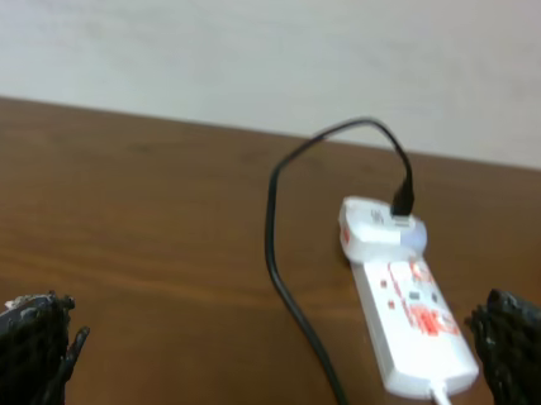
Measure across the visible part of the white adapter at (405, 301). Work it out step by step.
Real size ~ 6.2 cm
Endpoints: (365, 317), (437, 289)
Size in the image = sqrt((437 - 365)**2 + (317 - 289)**2) = 77 px
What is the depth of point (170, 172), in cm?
47.8
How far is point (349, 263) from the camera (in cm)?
37.5
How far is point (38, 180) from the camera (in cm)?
43.0
